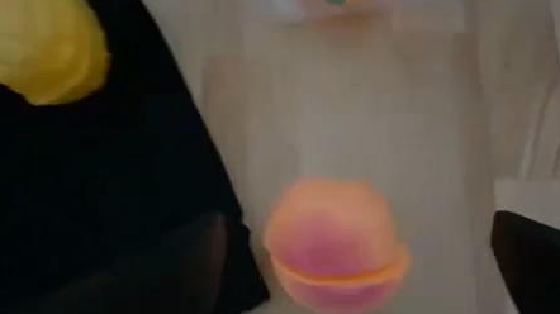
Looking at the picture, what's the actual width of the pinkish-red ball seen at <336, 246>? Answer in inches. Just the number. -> 1.9
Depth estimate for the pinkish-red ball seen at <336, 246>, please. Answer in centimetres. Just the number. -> 15.1
